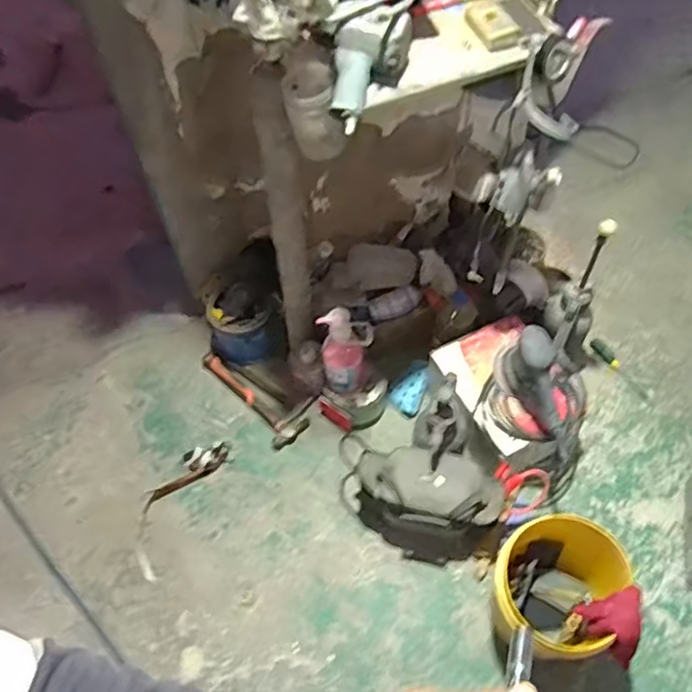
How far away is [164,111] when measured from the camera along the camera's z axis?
1343mm

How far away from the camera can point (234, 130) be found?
4.639 feet

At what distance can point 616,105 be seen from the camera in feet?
8.350

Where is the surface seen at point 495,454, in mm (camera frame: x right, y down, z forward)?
(335, 242, 1358)

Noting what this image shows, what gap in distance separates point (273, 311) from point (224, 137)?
416mm

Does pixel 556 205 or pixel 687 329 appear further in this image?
pixel 556 205

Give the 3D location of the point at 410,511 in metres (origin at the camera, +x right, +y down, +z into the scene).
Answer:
(0.140, 0.357, 1.314)

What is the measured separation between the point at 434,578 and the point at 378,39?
3.498 ft

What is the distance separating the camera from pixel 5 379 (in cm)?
175.7

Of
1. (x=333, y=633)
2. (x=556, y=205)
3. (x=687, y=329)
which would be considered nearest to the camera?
(x=333, y=633)

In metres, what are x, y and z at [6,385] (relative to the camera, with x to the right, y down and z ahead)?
(-0.875, 0.113, 1.749)

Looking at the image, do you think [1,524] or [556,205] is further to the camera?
[556,205]

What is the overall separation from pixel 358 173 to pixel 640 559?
1.111 m

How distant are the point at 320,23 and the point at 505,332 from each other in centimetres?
78.7

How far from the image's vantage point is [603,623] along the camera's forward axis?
1121 mm

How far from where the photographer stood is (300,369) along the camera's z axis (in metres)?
1.570

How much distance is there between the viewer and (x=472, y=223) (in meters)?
1.659

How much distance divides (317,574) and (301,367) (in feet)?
1.618

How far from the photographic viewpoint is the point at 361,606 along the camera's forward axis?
1.355m

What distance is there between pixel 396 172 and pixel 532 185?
401 millimetres

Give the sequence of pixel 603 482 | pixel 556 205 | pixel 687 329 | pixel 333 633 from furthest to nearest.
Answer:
1. pixel 556 205
2. pixel 687 329
3. pixel 603 482
4. pixel 333 633

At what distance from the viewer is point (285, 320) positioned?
157.6cm
